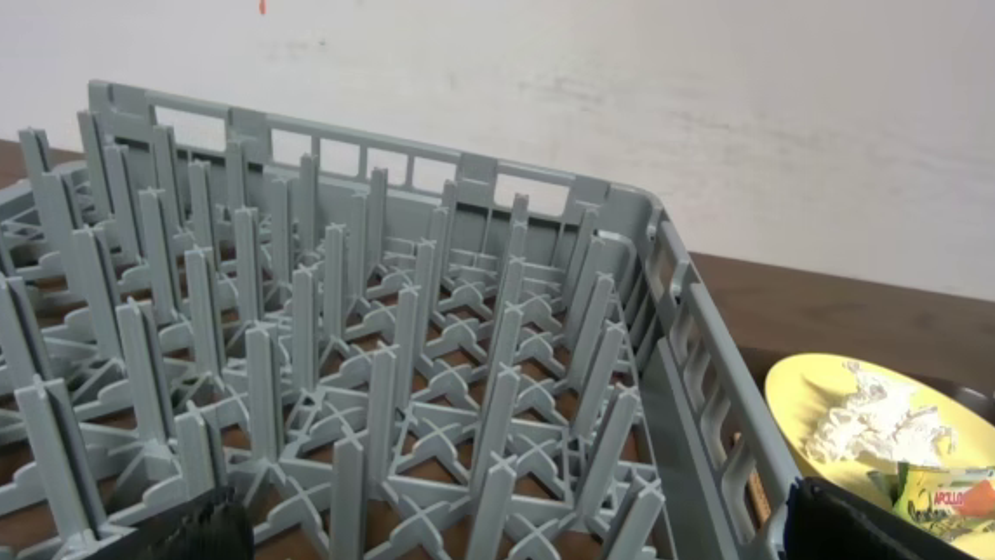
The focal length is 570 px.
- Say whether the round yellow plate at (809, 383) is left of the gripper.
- no
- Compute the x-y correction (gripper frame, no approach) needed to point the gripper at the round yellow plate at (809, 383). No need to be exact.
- The sideways and vertical offset from the gripper's axis to the round yellow plate at (809, 383) is 0.23 meters right and 0.16 meters down.
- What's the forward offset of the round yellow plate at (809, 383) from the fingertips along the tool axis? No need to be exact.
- The round yellow plate at (809, 383) lies ahead of the gripper tips, along the gripper axis, by 0.29 meters.
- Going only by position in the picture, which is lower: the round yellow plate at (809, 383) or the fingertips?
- In the picture, the fingertips appear lower than the round yellow plate at (809, 383).
